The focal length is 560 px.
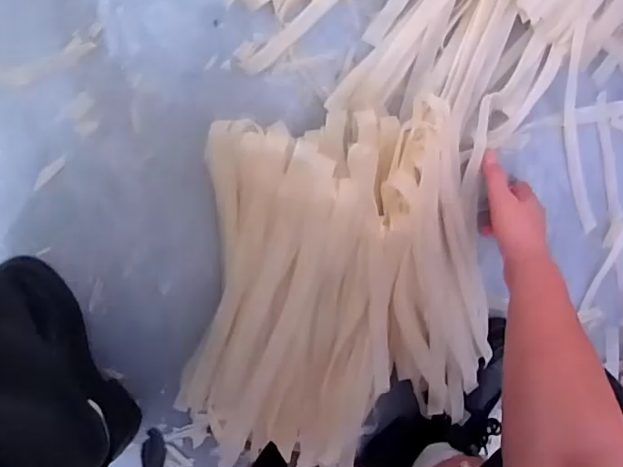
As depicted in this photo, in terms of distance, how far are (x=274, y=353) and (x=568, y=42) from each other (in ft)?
1.376

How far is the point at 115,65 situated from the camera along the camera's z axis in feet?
1.518

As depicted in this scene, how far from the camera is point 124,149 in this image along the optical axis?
0.498 meters

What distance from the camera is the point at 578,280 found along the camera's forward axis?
66.3cm

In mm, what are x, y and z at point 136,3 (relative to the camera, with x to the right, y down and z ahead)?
(-152, -203, 448)

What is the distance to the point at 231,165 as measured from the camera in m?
0.470

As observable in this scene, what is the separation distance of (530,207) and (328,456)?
1.046 ft

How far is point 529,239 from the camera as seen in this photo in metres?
0.493

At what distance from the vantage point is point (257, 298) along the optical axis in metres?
0.524

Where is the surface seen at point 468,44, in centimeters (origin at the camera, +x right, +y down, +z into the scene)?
(15.7, -17.1, 50.2)

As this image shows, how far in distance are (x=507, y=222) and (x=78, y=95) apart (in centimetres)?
41.6

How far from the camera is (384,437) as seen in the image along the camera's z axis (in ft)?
2.331

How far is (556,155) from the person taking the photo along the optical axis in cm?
59.3

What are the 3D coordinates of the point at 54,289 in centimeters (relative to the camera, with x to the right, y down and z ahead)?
(-25.2, 6.4, 52.0)

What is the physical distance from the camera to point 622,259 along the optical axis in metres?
0.673

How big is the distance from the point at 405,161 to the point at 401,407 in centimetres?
37.4
